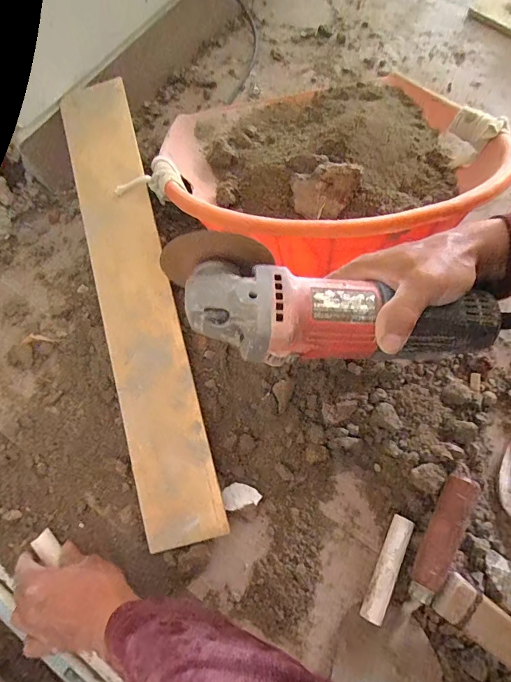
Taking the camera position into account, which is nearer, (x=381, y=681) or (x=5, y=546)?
(x=381, y=681)

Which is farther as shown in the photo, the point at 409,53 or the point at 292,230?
the point at 409,53

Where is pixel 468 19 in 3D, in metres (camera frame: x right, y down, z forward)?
(0.373, -0.565, 0.686)

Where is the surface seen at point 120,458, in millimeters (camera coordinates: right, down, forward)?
(-157, 137, 453)

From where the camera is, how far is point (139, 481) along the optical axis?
16.95 inches

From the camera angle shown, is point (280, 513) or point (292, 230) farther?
point (280, 513)

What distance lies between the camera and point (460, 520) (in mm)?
385

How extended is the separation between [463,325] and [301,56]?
584 millimetres

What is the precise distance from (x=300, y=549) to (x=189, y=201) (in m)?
0.395

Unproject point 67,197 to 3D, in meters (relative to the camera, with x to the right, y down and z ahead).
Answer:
(-0.281, -0.215, 0.584)

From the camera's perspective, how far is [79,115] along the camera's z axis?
0.507 meters

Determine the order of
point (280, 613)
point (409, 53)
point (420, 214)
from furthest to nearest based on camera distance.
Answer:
point (409, 53) → point (280, 613) → point (420, 214)

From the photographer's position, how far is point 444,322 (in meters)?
0.298

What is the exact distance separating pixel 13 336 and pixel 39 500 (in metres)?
0.215

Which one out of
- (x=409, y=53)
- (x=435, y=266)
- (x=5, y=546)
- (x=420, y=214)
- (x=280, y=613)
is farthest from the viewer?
(x=409, y=53)

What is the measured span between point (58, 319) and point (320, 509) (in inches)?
16.26

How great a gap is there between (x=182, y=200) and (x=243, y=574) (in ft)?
1.349

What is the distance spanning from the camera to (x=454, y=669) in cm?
38.5

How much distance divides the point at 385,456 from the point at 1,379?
488 mm

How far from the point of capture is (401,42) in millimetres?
673

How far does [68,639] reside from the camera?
1.177ft

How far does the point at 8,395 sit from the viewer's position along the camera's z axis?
19.59 inches

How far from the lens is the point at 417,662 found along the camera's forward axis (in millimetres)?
380
